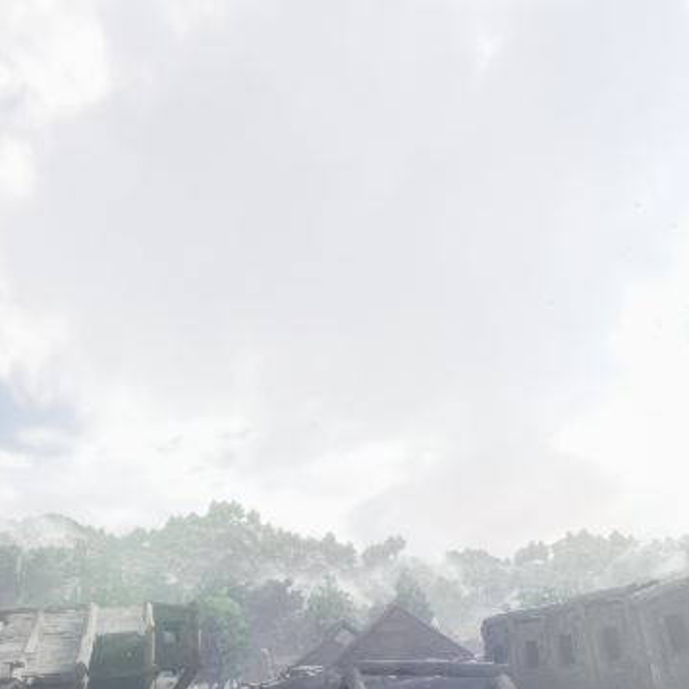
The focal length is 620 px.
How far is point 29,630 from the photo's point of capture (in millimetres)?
25854

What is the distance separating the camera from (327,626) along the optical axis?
181 feet

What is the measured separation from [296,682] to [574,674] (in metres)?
19.4

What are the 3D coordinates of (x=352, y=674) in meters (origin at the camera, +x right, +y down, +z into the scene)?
(0.26, 10.02, 17.01)

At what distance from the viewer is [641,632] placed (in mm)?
15780

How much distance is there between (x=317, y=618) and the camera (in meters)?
56.1

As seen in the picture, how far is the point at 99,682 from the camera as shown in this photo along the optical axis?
2682 cm

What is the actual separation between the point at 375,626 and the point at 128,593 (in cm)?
2599

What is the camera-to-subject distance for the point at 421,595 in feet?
166

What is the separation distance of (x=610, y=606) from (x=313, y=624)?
44764mm

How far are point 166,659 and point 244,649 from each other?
729 inches

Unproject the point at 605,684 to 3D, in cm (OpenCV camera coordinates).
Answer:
(788, 1042, 1671)

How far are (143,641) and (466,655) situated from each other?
679 inches

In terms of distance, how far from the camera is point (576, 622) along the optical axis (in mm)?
18365

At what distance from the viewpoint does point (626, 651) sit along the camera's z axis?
16.1 metres

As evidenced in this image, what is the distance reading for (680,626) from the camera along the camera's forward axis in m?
16.4

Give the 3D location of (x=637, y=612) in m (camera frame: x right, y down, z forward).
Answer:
(8.39, 7.83, 16.06)

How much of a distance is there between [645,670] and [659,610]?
1.74m
